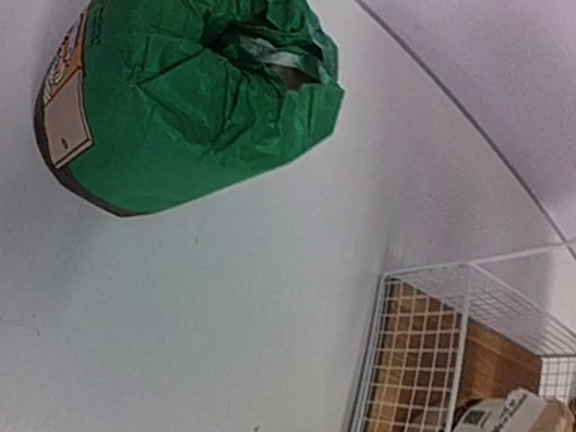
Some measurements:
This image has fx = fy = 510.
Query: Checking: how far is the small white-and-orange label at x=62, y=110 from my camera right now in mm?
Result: 211 millimeters.
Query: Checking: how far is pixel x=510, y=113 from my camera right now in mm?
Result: 531 millimeters.
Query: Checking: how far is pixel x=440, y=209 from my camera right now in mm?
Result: 460 millimeters.
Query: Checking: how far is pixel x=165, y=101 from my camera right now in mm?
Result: 171 millimeters.
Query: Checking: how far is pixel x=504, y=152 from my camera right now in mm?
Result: 577 millimeters.
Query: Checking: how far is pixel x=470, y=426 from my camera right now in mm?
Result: 324 millimeters.
